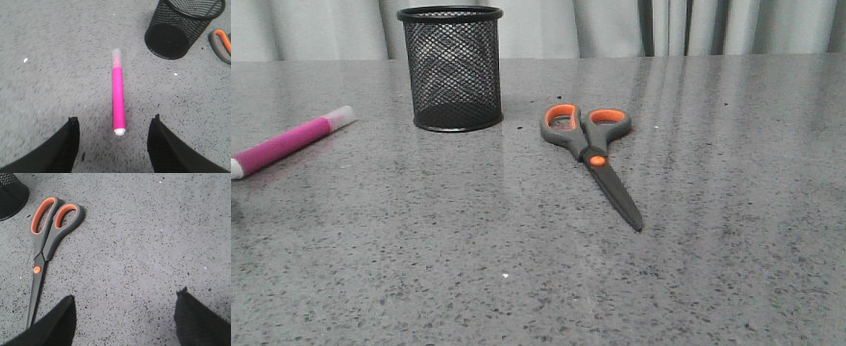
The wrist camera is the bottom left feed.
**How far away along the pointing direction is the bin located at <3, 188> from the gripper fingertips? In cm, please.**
23.8

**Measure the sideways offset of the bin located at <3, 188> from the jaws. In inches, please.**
left by 7.2

